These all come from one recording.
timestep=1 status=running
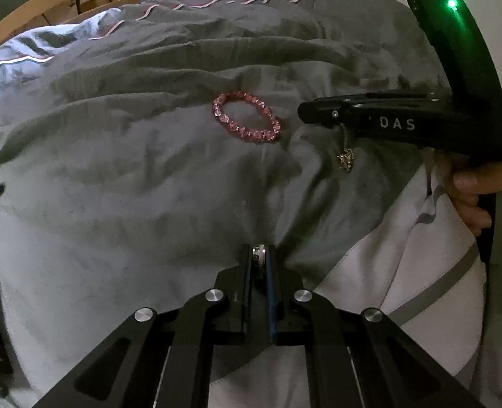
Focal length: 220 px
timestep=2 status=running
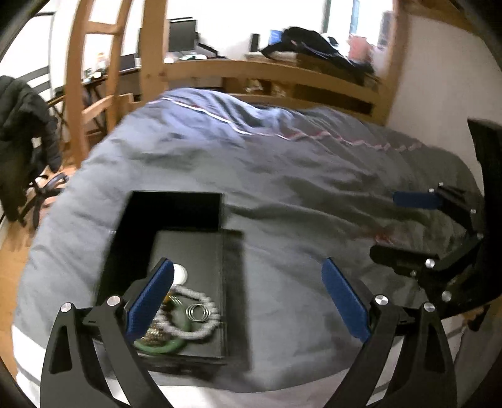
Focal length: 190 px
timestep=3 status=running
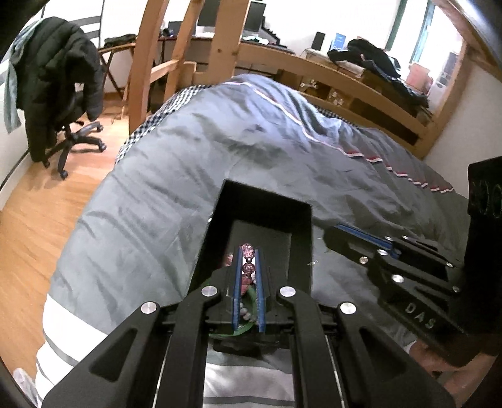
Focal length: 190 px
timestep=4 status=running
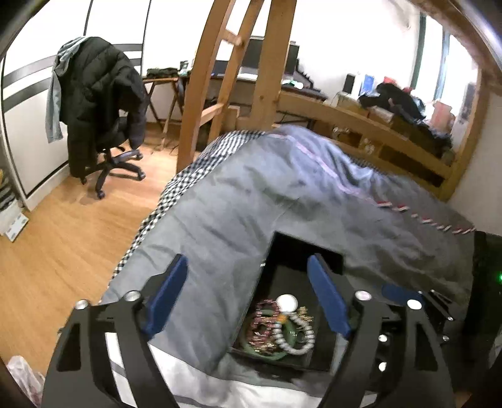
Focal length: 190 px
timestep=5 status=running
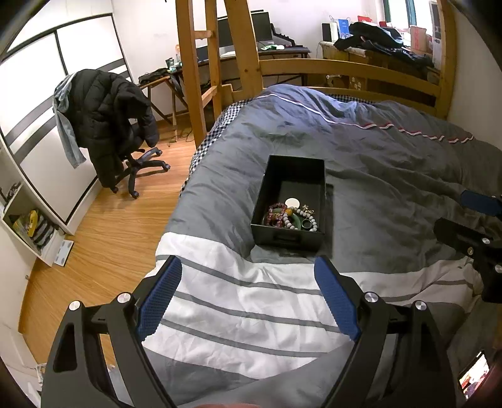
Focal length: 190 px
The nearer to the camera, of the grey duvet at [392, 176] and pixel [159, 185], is the grey duvet at [392, 176].
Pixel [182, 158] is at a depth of 1591 millimeters.
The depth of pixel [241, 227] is 346 millimeters.
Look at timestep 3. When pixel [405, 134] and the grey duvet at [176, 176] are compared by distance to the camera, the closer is the grey duvet at [176, 176].
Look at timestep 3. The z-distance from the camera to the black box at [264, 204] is 254 millimeters.
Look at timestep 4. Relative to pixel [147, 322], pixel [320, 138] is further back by 481 millimeters.
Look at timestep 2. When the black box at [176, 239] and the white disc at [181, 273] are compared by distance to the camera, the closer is the white disc.
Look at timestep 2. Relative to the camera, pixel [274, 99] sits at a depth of 683 millimeters.
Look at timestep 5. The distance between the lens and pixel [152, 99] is 1893 millimeters.
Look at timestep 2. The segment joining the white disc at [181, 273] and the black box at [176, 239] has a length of 53 millimeters.
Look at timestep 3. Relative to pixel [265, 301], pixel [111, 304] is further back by 55 millimeters.
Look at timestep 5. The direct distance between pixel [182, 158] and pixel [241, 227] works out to 1452 millimeters.
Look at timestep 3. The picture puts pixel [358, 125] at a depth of 677 millimeters.
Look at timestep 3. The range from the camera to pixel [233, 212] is 275 millimeters.
